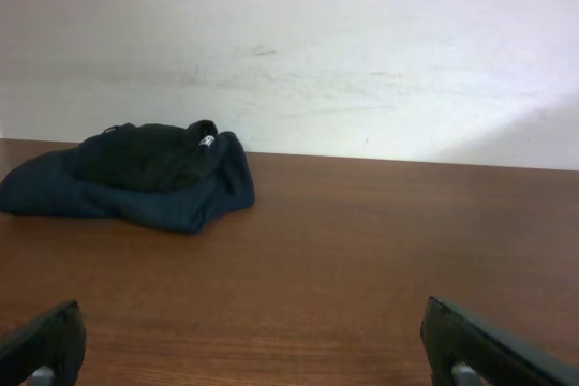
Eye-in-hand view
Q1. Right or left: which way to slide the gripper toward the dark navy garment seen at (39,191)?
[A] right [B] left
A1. B

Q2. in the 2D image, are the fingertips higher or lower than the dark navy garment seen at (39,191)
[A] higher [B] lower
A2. B

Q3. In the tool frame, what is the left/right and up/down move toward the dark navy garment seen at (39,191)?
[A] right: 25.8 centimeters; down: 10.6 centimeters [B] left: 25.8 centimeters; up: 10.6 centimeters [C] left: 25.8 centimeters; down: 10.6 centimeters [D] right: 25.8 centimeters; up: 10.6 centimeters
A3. C

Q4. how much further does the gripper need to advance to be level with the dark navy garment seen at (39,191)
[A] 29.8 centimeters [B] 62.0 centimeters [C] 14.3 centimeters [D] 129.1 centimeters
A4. A

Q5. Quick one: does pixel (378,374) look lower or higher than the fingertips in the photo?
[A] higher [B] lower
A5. B

